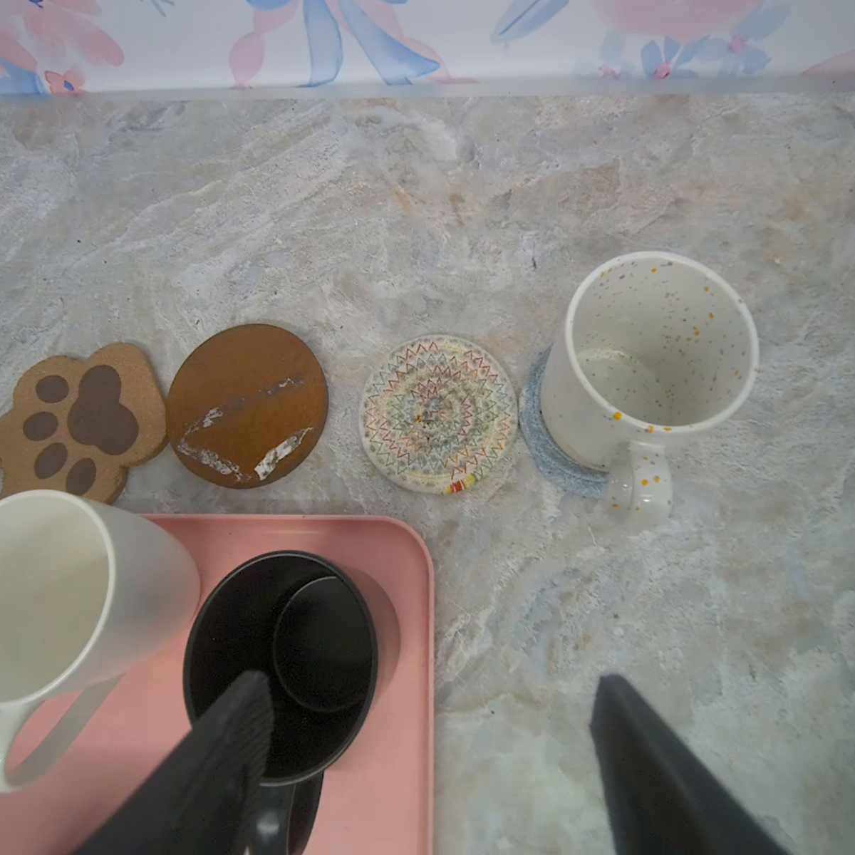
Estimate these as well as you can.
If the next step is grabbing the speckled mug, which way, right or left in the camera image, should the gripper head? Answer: right
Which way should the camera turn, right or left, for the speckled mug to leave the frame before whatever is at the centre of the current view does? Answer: left
